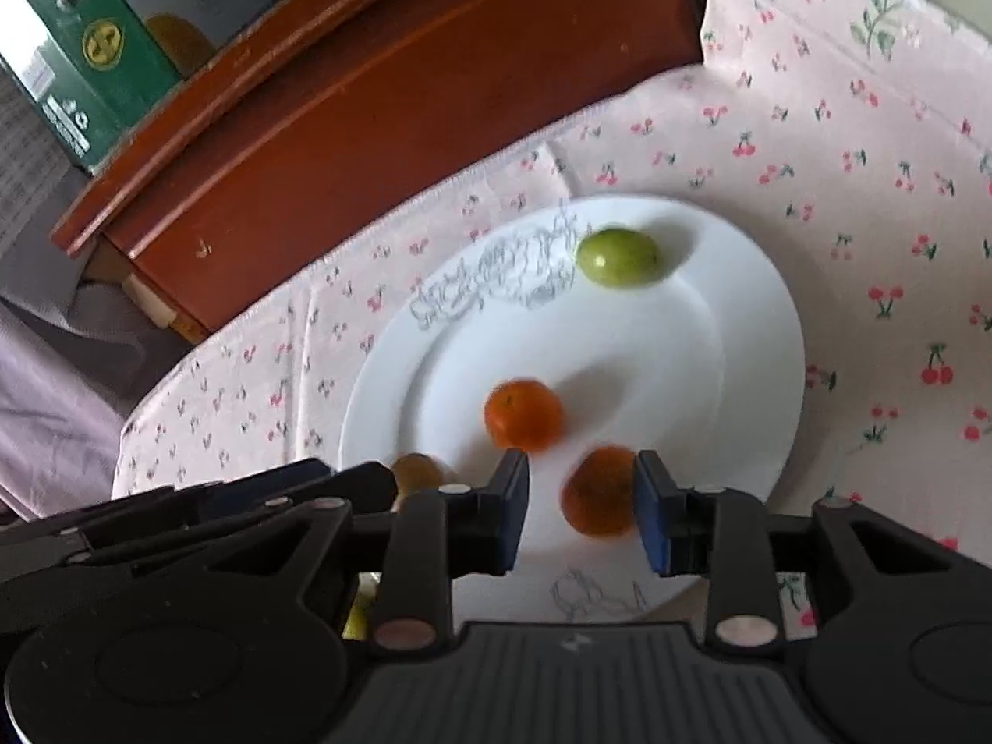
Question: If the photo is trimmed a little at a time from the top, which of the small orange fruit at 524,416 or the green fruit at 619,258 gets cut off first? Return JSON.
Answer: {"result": "the green fruit"}

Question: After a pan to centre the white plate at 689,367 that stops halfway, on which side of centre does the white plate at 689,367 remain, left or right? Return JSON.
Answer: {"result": "right"}

